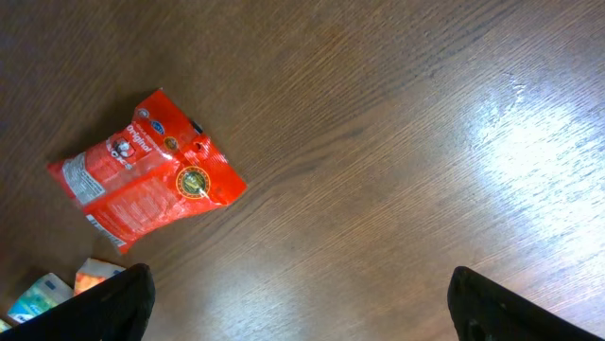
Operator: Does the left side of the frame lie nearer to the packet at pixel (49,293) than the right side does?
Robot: Yes
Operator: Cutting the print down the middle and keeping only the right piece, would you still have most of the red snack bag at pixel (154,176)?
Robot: No
